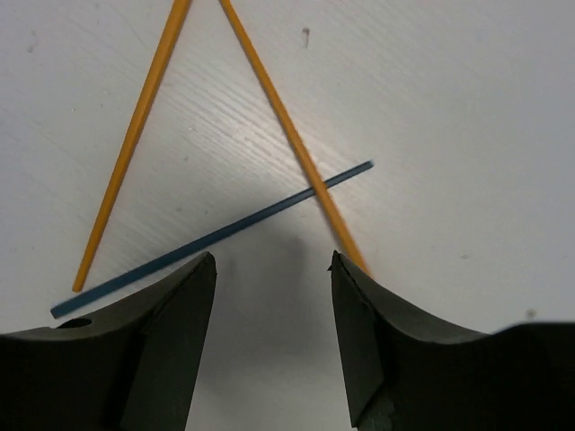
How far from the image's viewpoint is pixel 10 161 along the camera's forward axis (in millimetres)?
183

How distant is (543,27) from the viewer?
19.7cm

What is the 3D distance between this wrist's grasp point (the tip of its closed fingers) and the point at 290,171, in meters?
0.06

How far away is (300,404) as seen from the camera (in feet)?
0.67

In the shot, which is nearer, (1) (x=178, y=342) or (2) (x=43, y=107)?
(1) (x=178, y=342)

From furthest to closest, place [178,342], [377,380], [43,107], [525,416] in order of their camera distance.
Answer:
[43,107]
[178,342]
[377,380]
[525,416]

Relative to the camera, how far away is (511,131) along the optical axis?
0.20 m

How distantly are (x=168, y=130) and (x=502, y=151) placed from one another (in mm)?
189

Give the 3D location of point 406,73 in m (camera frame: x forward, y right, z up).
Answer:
(0.194, 0.066, 0.082)

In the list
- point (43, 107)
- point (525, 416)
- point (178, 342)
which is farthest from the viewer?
point (43, 107)

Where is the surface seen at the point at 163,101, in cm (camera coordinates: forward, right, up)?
(18.6, -6.6, 6.3)

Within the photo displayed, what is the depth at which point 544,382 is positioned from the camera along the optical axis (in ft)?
0.10

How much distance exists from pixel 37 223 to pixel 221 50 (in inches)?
5.32

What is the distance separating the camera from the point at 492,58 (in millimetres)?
197

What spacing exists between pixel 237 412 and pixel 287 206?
0.406ft

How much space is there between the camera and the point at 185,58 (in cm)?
18.5

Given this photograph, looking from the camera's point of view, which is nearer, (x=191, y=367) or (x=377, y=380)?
(x=377, y=380)

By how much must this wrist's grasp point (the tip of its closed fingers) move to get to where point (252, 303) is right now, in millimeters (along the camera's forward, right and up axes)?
(49, -13, -30)

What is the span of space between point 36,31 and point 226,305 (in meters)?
0.17

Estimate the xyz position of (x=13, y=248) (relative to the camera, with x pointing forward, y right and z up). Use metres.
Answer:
(0.187, -0.148, -0.015)

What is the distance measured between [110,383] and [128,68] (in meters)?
0.17

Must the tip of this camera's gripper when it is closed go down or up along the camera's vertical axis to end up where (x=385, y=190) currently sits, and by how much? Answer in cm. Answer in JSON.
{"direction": "up", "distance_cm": 3.4}

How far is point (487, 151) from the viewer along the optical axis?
0.660ft

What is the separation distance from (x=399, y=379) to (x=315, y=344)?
0.490 ft

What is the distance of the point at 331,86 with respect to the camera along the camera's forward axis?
19.2 centimetres

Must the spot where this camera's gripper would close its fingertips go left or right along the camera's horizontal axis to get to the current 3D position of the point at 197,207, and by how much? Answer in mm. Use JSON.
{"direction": "left", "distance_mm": 43}

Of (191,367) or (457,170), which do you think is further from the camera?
(457,170)
